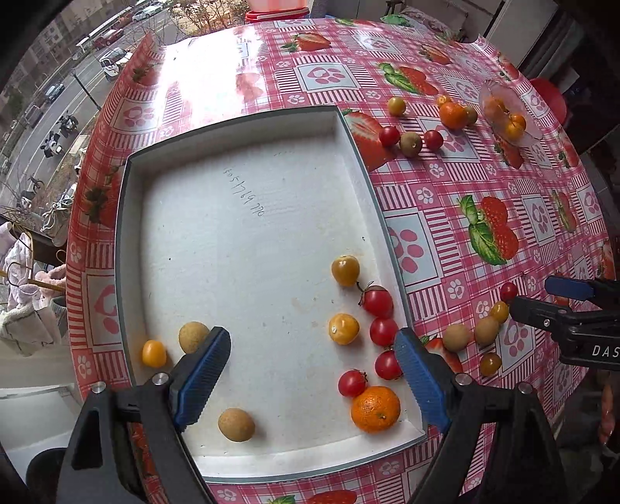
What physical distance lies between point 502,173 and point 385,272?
0.781ft

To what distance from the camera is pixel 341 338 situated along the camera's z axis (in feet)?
0.51

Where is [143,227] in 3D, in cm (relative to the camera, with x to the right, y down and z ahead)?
(-15.7, -3.4, 18.1)

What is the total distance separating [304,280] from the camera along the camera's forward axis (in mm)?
180

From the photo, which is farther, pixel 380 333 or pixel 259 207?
pixel 259 207

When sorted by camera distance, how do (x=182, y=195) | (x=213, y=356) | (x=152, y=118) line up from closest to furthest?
(x=213, y=356), (x=182, y=195), (x=152, y=118)

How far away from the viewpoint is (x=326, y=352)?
17.0 centimetres

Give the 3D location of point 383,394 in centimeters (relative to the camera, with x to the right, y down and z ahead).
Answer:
(5.0, 9.0, 14.5)

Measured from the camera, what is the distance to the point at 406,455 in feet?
0.51

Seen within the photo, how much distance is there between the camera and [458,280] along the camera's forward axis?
19.1cm

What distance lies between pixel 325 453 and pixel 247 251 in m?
0.17

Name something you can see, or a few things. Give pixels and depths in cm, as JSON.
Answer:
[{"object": "strawberry tablecloth", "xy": [446, 217], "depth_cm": 20.2}, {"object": "white tray", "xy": [248, 217], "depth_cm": 18.7}, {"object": "small yellow fruit", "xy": [154, 353], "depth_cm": 14.5}, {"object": "mandarin", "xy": [375, 408], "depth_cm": 13.7}]

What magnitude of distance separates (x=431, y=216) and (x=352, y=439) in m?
0.21

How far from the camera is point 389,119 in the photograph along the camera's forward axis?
0.23 metres

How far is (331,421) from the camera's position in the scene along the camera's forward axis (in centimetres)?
15.8

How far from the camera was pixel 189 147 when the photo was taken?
0.18 metres

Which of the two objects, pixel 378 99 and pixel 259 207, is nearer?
pixel 259 207

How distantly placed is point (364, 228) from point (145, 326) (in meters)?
0.21
